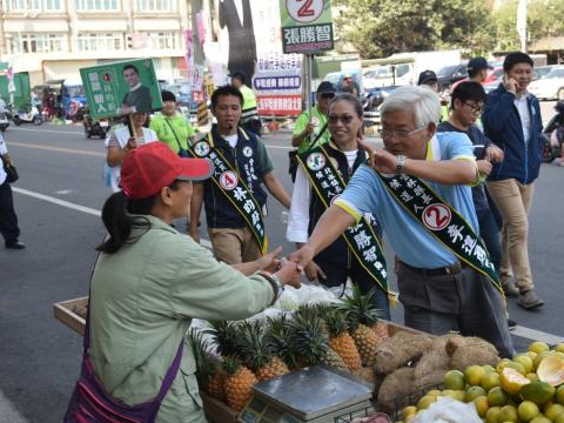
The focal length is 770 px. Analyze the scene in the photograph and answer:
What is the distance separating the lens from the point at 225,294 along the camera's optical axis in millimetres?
2699

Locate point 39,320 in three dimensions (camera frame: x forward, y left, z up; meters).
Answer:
(7.06, 2.18, -0.98)

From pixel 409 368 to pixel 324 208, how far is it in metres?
1.89

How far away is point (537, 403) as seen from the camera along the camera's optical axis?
2453 mm

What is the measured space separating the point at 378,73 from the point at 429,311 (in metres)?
31.1

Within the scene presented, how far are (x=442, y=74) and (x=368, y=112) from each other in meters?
10.8

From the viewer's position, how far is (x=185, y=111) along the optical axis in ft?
102

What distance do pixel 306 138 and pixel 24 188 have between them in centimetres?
975

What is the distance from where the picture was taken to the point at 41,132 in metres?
32.9

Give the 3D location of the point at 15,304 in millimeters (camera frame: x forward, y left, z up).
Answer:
(7573, 2565, -902)

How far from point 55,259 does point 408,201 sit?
22.0ft

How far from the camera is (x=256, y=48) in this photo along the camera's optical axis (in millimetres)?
25873

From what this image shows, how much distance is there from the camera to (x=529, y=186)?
6427 millimetres

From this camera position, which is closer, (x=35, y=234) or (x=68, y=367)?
(x=68, y=367)

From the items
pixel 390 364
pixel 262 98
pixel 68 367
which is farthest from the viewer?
pixel 262 98

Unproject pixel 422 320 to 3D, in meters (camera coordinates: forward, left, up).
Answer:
(3.74, -0.68, -0.53)

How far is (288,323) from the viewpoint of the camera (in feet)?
11.3

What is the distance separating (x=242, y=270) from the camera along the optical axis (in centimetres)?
334

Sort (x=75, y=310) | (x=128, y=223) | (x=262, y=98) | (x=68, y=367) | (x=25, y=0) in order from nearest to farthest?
1. (x=128, y=223)
2. (x=75, y=310)
3. (x=68, y=367)
4. (x=262, y=98)
5. (x=25, y=0)

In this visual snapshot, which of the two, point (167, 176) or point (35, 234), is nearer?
point (167, 176)

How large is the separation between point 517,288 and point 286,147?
1299cm

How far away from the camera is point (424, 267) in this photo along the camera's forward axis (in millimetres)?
3673

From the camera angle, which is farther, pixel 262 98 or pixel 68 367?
pixel 262 98
